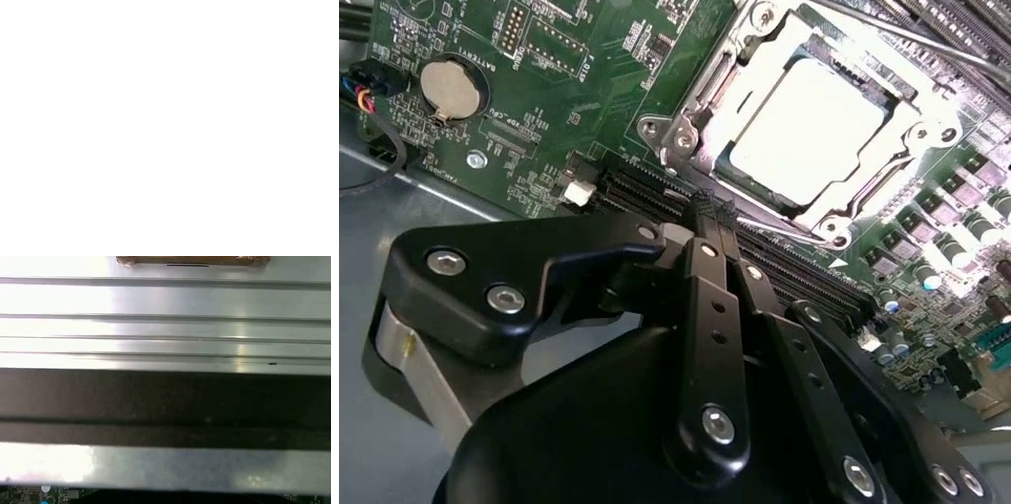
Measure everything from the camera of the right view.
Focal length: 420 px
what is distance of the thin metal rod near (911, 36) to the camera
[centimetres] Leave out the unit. 13.0
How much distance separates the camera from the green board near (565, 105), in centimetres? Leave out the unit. 15.0
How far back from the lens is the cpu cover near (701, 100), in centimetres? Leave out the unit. 14.1
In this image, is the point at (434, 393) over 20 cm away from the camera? No.
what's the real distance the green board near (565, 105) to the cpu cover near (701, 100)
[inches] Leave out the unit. 1.9
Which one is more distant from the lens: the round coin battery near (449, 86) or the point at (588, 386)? round coin battery near (449, 86)
